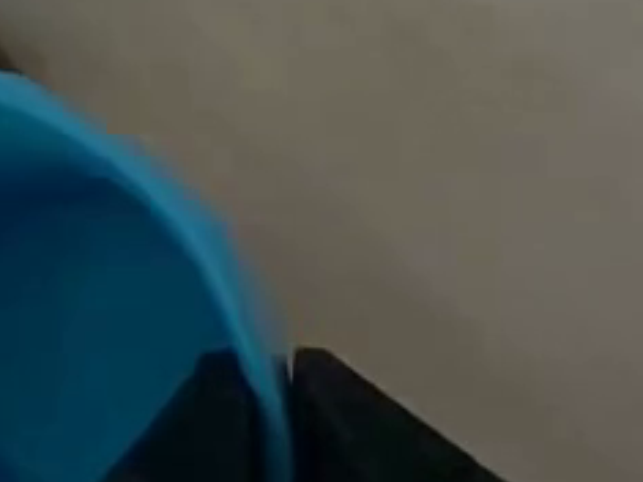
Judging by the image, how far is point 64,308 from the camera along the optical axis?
0.485ft

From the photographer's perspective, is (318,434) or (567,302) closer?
(318,434)

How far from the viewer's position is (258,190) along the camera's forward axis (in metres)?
0.219

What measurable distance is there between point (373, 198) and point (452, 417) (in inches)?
2.04

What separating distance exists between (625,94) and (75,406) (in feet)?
0.415

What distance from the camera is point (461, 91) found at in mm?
204

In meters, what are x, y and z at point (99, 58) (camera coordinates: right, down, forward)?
(-0.063, -0.051, 0.244)

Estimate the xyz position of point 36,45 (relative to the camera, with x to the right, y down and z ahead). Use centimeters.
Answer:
(-8.4, -5.8, 25.4)

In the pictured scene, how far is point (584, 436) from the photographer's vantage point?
0.603 ft

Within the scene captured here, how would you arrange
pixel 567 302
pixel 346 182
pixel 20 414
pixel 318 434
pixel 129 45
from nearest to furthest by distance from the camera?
pixel 318 434
pixel 20 414
pixel 567 302
pixel 346 182
pixel 129 45

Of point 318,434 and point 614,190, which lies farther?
point 614,190

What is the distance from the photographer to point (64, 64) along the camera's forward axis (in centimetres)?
24.8

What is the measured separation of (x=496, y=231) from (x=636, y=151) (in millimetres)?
31

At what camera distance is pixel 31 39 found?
0.837ft

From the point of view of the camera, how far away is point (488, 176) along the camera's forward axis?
7.85 inches

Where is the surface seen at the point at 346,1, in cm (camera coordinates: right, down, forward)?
(0.5, -5.8, 21.9)

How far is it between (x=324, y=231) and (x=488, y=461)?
6.3 cm

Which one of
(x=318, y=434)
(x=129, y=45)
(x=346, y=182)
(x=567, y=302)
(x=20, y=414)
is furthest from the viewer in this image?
(x=129, y=45)

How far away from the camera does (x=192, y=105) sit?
0.757 feet

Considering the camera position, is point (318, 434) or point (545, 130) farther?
point (545, 130)

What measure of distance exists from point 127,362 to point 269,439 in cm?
6.4

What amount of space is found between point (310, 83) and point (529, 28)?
0.170 feet

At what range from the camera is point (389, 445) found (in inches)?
3.12
